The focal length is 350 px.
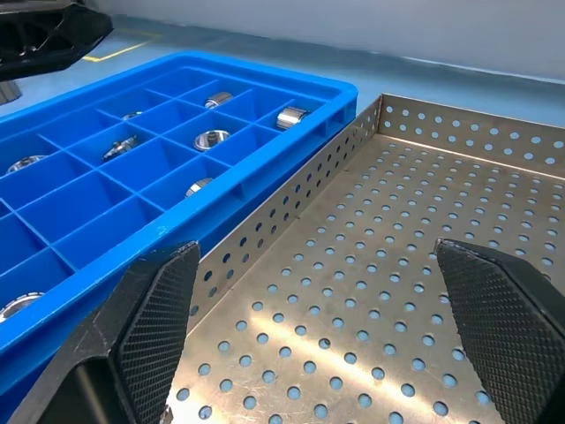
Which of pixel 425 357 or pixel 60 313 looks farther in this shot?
pixel 425 357

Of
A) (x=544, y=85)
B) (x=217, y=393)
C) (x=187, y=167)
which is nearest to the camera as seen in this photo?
(x=217, y=393)

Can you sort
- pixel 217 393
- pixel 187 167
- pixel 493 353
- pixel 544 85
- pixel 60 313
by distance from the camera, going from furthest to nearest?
pixel 544 85 > pixel 187 167 > pixel 217 393 > pixel 60 313 > pixel 493 353

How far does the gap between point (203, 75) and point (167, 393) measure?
1.376 ft

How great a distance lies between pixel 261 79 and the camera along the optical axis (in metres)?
0.389

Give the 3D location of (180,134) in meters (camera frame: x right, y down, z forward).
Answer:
(-0.095, -0.075, 0.337)

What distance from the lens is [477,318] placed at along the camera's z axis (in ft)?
0.271

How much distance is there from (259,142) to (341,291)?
16.4 centimetres

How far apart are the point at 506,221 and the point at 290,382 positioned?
0.226 meters

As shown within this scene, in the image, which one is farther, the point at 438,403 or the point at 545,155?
the point at 545,155

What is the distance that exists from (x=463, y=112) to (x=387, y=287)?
0.686 feet

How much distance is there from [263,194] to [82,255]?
135 millimetres

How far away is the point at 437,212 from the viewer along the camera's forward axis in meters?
0.307

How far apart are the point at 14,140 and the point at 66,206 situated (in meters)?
0.104

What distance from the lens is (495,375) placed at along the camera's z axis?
75 mm

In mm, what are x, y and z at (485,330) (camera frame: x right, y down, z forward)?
(47, 27, 79)

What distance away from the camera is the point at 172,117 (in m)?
0.383

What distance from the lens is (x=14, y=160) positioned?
12.55 inches

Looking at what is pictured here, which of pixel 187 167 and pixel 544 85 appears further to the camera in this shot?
pixel 544 85

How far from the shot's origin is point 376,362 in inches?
8.32

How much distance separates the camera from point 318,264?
27.3cm

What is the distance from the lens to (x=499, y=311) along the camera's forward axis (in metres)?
0.074

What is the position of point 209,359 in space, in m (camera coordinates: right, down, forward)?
(-0.043, 0.093, 0.218)
